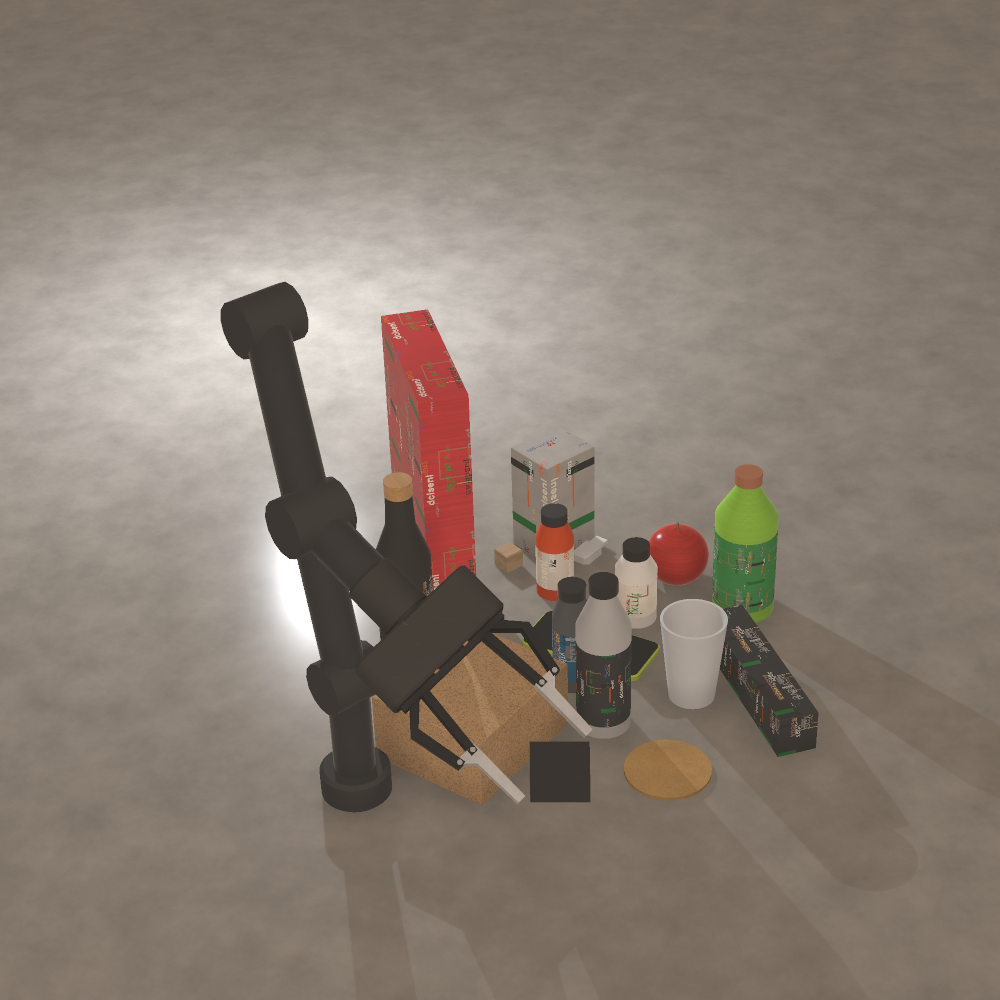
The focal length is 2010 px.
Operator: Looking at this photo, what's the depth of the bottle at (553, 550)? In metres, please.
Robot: 2.24 m
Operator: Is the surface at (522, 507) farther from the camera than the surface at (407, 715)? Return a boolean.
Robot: True
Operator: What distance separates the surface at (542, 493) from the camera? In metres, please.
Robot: 2.29 m
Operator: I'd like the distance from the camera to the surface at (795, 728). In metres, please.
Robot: 2.03 m
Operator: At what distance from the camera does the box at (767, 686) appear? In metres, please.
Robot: 2.06 m
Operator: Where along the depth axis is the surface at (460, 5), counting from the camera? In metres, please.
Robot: 3.92 m
